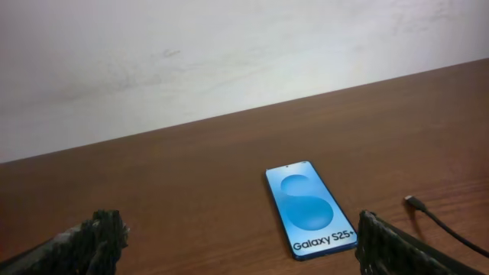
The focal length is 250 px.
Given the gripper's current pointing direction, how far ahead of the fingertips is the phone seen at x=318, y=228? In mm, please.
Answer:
I'd say 142 millimetres.
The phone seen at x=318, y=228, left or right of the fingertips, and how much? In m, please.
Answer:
Looks like 0.086 metres right.
